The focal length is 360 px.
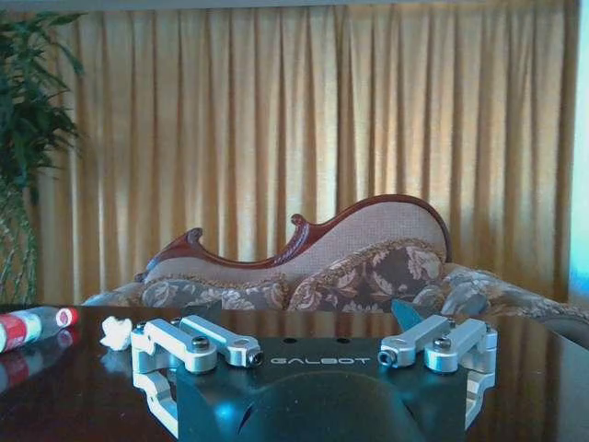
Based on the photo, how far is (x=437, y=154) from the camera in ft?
8.010

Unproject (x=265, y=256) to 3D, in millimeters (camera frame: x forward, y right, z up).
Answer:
(2510, -173, -233)

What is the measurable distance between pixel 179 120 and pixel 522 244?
250.3cm

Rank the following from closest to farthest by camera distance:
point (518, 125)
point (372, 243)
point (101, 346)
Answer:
point (101, 346) → point (372, 243) → point (518, 125)

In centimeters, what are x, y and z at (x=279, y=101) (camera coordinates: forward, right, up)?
(245.3, -7.6, 82.7)

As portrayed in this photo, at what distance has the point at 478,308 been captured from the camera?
1.048 meters

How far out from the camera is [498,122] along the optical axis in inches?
94.34

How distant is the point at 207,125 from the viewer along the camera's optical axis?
8.177 ft

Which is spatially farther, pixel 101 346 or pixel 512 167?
pixel 512 167

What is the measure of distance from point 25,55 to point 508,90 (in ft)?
9.560

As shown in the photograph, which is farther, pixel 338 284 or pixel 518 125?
pixel 518 125

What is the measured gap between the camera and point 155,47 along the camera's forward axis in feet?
8.143

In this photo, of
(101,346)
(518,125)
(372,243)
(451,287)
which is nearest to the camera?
(101,346)

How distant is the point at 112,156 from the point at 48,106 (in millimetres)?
565

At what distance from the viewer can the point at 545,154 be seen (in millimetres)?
2381

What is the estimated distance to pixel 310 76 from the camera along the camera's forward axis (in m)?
2.433

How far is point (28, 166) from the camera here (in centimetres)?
185.4

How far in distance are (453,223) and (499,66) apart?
3.567ft

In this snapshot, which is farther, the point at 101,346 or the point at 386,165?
the point at 386,165

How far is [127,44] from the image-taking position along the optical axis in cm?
249.1

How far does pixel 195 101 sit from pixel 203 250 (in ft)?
3.670

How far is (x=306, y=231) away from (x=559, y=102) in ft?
6.274

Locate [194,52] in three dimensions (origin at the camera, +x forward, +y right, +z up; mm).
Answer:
(2470, -660, 1179)
